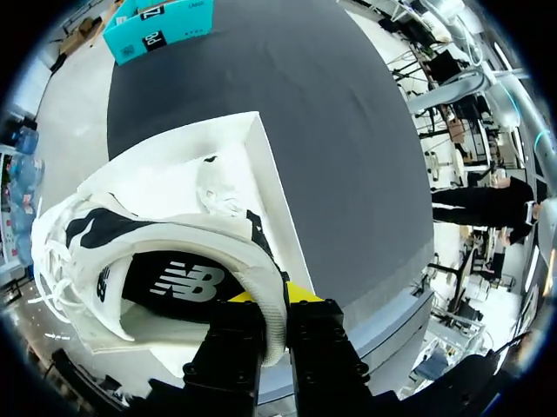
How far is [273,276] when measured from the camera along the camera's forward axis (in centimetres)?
9.4

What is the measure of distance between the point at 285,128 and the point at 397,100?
516 millimetres

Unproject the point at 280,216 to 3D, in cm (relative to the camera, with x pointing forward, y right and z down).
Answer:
(28.7, 0.6, 0.6)

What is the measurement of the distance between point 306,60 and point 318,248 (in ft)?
1.698

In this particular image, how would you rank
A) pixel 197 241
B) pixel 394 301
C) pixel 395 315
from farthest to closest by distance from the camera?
1. pixel 394 301
2. pixel 395 315
3. pixel 197 241

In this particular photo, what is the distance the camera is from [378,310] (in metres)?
0.503

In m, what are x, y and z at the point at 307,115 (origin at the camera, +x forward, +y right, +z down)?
(0.391, 0.073, -0.232)

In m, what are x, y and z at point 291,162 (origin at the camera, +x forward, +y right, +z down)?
(0.386, 0.031, -0.108)

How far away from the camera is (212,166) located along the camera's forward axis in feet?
1.098

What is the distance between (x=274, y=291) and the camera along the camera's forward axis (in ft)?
0.289

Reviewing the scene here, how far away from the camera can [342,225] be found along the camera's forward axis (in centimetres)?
43.1

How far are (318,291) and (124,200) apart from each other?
493 millimetres

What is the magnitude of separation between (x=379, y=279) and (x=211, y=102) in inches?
26.08

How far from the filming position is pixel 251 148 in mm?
314

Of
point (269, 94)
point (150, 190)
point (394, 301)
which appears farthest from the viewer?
point (394, 301)

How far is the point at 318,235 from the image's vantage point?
0.413 meters

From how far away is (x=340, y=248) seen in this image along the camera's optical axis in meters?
0.434

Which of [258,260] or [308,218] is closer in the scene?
[258,260]

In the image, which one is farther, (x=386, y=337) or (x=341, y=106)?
(x=386, y=337)

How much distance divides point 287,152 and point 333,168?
120mm

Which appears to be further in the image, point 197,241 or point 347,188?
point 347,188

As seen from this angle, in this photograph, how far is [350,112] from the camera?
16.75 inches

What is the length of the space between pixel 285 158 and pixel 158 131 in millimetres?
284
